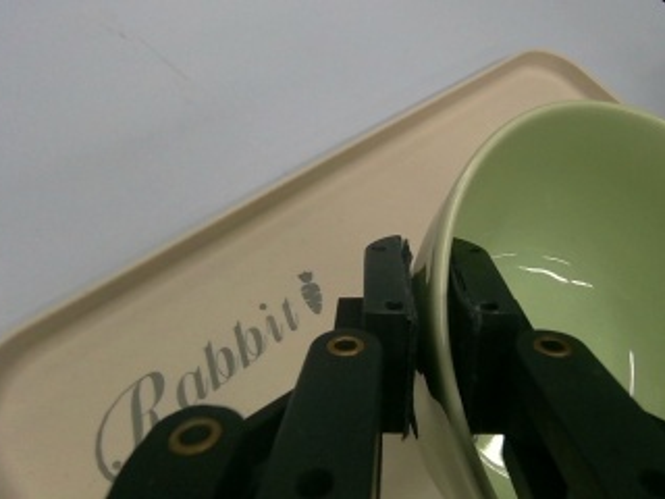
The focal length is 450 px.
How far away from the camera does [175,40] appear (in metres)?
0.260

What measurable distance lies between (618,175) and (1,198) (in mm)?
229

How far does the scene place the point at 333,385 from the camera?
62 millimetres

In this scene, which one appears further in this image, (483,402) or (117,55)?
(117,55)

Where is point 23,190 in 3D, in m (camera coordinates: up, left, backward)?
(0.025, 0.129, -0.203)

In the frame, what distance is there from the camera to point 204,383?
17.6 centimetres

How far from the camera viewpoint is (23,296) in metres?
0.182

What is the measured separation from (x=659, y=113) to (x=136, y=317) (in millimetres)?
371

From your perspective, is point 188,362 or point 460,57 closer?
point 188,362

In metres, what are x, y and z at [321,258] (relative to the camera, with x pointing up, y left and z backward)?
(-0.004, 0.005, -0.208)

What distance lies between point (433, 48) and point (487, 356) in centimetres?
27.8

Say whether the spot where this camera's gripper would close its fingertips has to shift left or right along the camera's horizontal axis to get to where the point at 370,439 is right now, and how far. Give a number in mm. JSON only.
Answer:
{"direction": "left", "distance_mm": 16}

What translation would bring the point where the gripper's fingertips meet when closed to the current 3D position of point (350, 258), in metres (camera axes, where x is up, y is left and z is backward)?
(0.003, 0.012, -0.099)

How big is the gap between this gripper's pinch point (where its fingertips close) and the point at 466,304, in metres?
0.036

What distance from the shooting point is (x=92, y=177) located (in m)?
0.211

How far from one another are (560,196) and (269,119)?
164 mm

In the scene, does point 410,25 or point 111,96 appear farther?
point 410,25

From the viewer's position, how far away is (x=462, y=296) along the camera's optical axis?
7.8 centimetres

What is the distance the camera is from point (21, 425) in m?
0.160

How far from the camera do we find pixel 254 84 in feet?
0.837

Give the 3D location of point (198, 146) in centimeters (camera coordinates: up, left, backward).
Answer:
(5.1, 6.5, -22.9)

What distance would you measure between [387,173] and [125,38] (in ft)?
0.521

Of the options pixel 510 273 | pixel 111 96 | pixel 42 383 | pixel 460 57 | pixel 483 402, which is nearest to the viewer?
pixel 483 402

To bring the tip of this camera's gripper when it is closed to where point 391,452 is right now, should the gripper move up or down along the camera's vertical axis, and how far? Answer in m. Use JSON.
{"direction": "down", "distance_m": 0.071}

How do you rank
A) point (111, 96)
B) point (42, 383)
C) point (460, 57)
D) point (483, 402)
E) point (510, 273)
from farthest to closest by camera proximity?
point (460, 57)
point (111, 96)
point (42, 383)
point (510, 273)
point (483, 402)

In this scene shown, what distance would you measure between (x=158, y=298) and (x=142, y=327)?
13 mm

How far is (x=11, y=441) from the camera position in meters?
0.158
